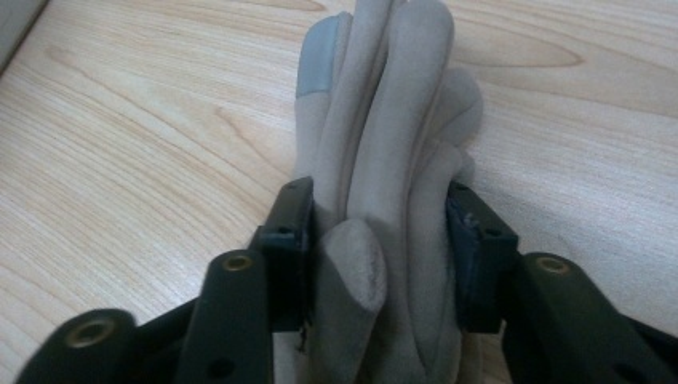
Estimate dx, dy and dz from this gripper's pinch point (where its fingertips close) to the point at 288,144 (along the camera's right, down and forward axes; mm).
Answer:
(-28, -27, 22)

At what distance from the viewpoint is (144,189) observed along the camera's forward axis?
0.147 metres

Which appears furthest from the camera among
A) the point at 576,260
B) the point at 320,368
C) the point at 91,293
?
the point at 91,293

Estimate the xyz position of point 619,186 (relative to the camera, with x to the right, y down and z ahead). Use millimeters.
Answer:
(84, -2, 103)

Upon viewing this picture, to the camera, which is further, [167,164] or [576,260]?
[167,164]

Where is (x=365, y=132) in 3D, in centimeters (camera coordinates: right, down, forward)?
(0.7, -1.6, 8.9)

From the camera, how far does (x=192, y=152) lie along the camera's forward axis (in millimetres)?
145

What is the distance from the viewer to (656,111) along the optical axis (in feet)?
0.344

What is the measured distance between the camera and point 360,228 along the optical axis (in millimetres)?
78

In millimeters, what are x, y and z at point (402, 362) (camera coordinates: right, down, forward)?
(14, 38, 77)

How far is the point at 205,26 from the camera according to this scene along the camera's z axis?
0.159m

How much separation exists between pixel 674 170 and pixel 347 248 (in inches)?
3.95

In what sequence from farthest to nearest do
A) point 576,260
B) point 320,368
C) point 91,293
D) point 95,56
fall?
point 95,56
point 91,293
point 576,260
point 320,368

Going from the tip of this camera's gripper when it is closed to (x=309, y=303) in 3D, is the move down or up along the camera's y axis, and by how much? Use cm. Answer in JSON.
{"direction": "down", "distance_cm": 1.7}

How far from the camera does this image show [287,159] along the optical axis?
0.438ft

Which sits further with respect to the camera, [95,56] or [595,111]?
[95,56]

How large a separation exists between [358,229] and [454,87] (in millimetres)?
52

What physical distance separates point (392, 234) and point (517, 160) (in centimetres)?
5.8

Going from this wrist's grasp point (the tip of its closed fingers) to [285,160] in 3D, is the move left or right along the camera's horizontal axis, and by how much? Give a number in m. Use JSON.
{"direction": "left", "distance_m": 0.029}

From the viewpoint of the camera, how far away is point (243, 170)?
0.137 meters

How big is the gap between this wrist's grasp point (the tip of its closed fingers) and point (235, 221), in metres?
0.052

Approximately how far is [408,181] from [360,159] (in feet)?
0.043

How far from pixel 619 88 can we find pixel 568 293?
85 mm

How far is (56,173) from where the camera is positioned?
16.1cm

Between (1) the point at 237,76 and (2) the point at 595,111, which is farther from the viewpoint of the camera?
(1) the point at 237,76

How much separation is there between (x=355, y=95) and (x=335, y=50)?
0.058 feet

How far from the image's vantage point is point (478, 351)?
0.285 feet
